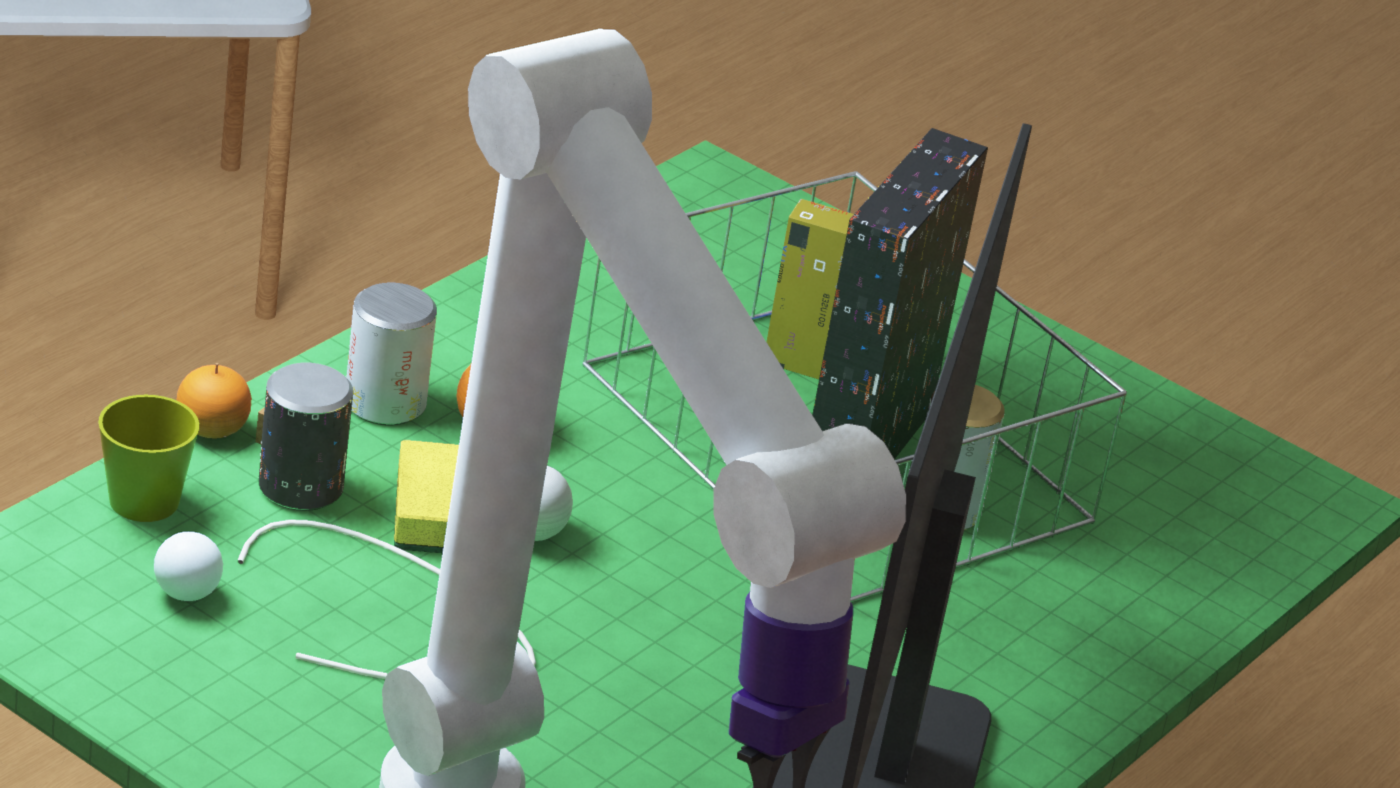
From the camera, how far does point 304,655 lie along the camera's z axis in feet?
9.464

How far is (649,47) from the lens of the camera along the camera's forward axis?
5.521 m

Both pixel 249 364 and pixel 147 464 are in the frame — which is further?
pixel 249 364

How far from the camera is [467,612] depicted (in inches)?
102.88

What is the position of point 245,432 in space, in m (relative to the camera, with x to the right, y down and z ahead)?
(-0.403, 0.034, 3.138)

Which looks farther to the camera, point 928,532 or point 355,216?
point 355,216

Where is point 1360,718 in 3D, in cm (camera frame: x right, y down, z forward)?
(81.3, 39.9, 435.6)

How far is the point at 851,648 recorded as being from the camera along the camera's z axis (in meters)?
3.001

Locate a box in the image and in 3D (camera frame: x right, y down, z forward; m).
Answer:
[899, 291], at (0.171, -0.088, 3.038)

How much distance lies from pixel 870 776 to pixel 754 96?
8.857 ft

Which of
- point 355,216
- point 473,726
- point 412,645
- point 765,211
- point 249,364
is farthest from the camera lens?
point 355,216

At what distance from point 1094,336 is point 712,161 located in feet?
4.827

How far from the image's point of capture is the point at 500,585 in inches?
102.32

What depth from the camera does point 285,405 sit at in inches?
117.88

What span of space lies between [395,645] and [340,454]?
203mm

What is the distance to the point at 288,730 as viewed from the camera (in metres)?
2.812

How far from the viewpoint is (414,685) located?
2.664m

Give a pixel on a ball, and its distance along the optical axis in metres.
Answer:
(188,566), 2.894 metres

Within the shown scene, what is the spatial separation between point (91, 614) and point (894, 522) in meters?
0.875
